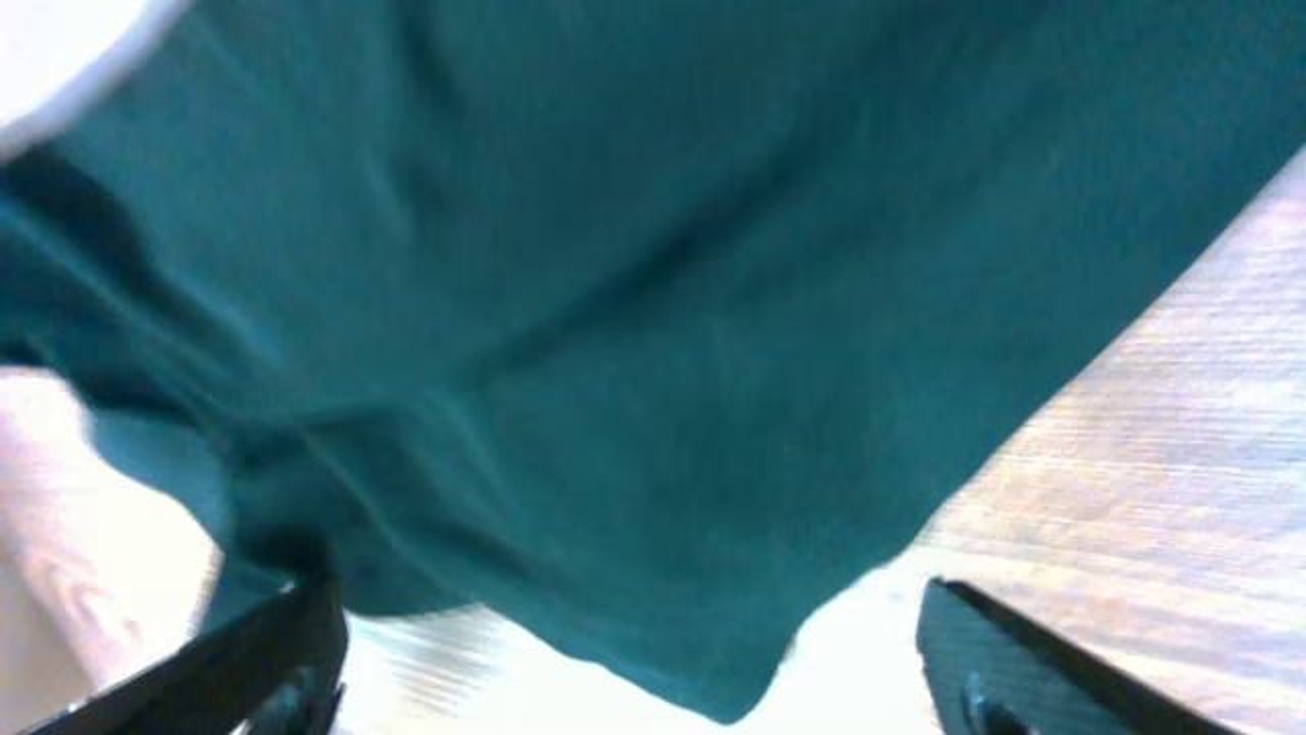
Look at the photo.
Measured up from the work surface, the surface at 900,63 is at 0.0 centimeters.
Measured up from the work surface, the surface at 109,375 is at 1.6 centimeters.
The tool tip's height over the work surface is 8.4 centimeters.
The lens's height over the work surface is 14.4 centimeters.
